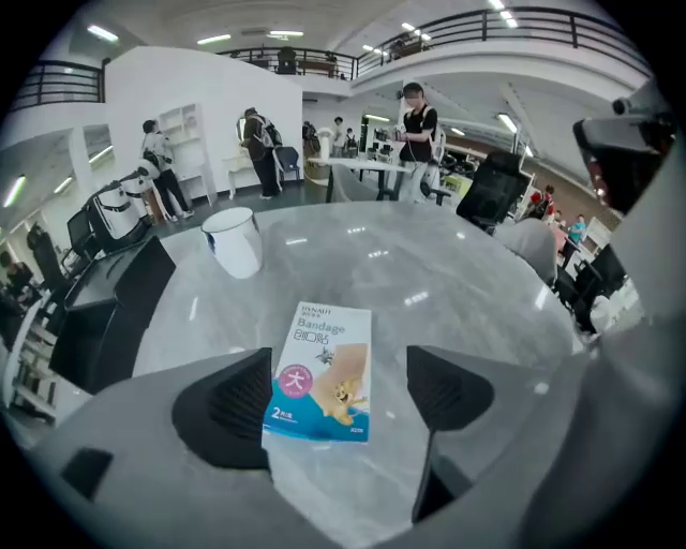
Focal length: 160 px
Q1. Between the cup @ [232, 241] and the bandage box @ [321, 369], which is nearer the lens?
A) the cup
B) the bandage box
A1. B) the bandage box

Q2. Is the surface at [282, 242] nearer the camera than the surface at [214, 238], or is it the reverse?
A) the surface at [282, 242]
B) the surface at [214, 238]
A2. B) the surface at [214, 238]

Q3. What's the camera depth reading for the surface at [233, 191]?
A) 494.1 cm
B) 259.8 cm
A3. B) 259.8 cm

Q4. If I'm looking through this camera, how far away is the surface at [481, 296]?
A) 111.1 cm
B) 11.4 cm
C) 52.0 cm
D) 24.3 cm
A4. D) 24.3 cm

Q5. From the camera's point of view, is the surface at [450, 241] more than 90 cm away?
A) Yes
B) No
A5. B) No

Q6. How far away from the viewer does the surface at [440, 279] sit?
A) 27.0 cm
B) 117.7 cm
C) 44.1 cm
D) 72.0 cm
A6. A) 27.0 cm

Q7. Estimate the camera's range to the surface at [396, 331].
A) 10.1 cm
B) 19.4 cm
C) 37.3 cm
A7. B) 19.4 cm

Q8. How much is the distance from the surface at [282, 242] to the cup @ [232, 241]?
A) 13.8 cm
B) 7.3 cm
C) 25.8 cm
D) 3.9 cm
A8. A) 13.8 cm

